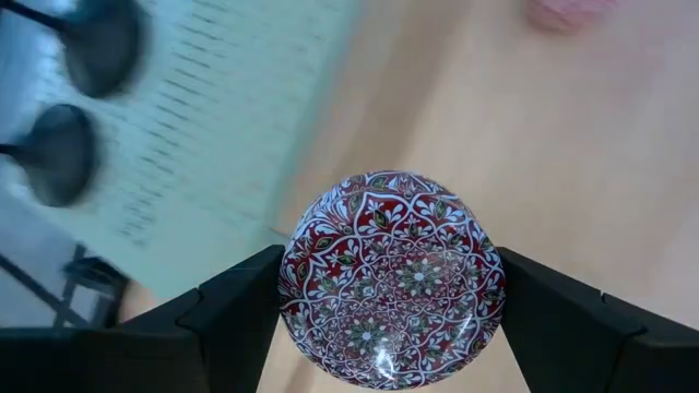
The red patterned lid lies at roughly 0.09 m from the camera.
